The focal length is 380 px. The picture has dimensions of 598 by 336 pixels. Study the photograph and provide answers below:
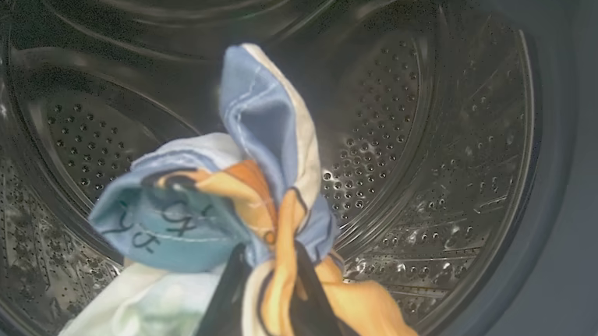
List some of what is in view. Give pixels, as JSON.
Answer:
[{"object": "clothes", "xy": [218, 222]}, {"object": "perforated steel drum", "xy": [428, 143]}]

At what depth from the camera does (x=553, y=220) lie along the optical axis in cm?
16.6

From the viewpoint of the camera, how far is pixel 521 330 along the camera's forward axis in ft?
0.586

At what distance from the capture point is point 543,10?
12.7cm

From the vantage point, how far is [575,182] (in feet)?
0.499

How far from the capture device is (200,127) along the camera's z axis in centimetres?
45.8

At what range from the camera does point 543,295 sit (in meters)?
0.172

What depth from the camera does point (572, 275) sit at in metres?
0.159
